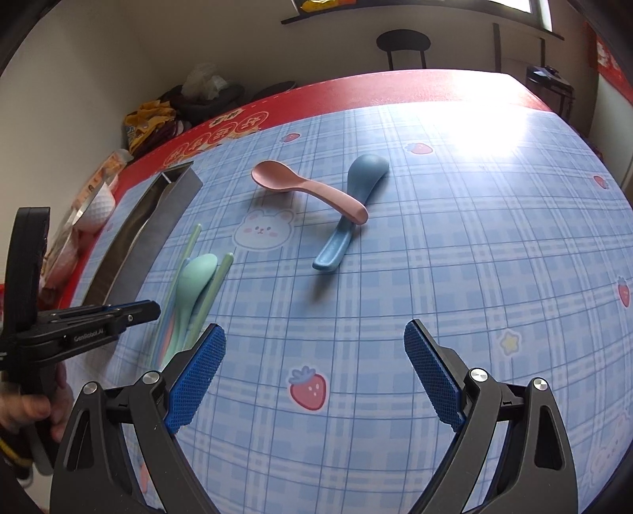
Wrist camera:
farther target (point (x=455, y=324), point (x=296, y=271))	point (x=296, y=271)
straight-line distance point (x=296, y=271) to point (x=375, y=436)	5.3in
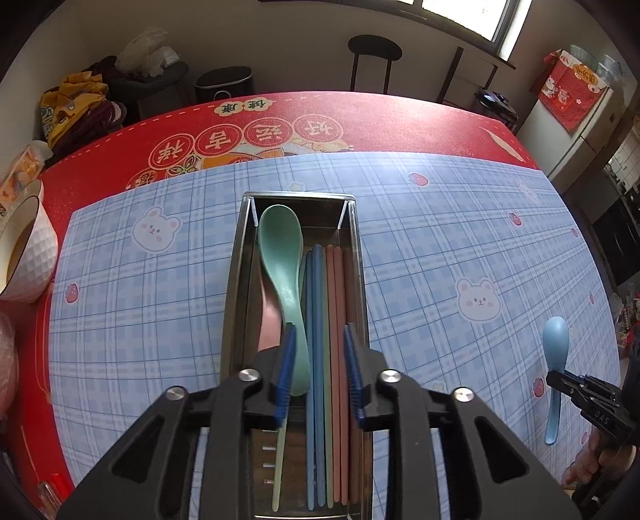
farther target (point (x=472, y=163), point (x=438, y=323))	point (x=472, y=163)
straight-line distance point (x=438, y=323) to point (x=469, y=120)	20.8in
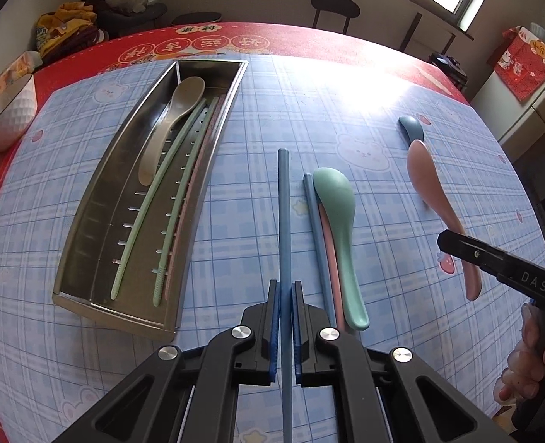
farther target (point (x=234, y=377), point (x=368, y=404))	point (x=234, y=377)
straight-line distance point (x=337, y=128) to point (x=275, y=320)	9.4in
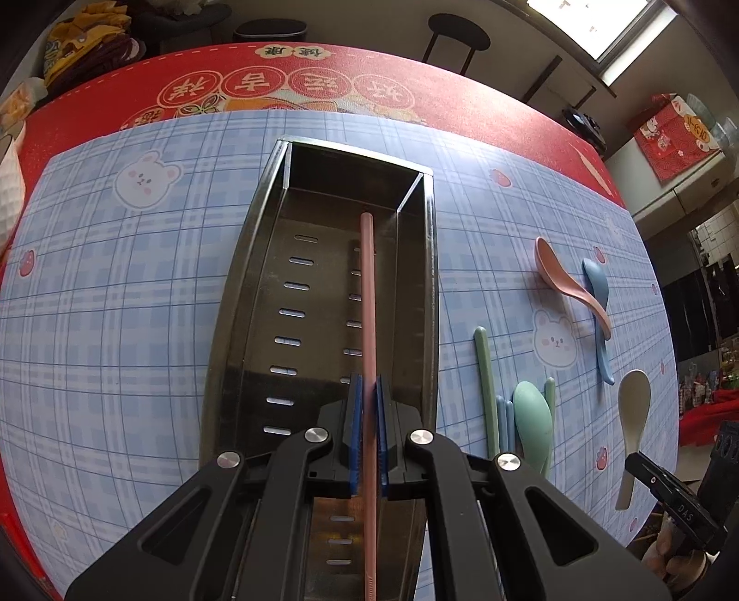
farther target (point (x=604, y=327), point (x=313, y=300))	point (x=604, y=327)
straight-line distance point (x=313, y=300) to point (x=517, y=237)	7.5in
